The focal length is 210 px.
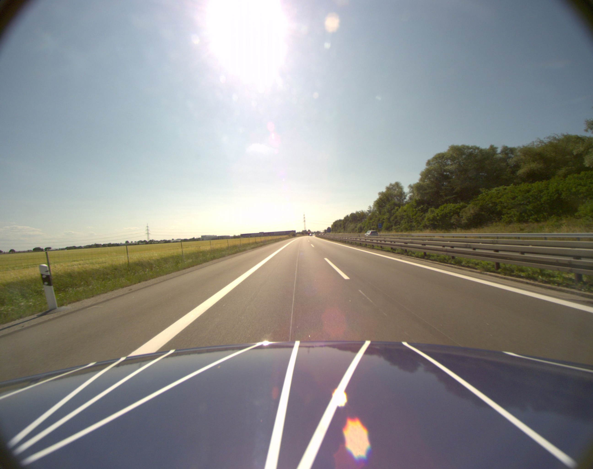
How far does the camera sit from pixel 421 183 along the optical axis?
46.3 metres

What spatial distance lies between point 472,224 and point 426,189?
53.4 ft

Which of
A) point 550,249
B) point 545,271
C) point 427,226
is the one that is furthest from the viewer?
point 427,226

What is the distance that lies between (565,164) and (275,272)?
189 feet

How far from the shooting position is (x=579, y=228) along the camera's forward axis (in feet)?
59.1

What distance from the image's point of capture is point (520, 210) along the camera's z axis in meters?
25.3

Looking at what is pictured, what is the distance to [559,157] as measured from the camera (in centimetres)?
3820

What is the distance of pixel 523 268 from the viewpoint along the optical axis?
18.9 ft

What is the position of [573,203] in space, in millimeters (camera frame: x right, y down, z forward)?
(28451, -3424, 21463)

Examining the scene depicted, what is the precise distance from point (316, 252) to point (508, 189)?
100ft

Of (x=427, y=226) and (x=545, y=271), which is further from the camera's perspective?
(x=427, y=226)

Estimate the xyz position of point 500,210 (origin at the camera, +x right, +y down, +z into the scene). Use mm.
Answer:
(27719, -3589, 28430)

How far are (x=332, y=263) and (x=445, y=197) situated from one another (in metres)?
39.2

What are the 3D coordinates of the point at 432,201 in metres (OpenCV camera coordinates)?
(27.51, -7.18, 42.31)

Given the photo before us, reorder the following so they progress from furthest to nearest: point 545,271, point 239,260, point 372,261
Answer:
point 239,260 → point 372,261 → point 545,271

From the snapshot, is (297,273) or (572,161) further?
(572,161)

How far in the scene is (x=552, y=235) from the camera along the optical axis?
16.3 meters

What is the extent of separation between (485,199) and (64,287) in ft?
148

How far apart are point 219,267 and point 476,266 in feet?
37.4

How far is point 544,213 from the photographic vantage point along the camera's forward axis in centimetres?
2247

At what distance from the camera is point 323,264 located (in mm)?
10813

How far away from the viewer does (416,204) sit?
159 ft
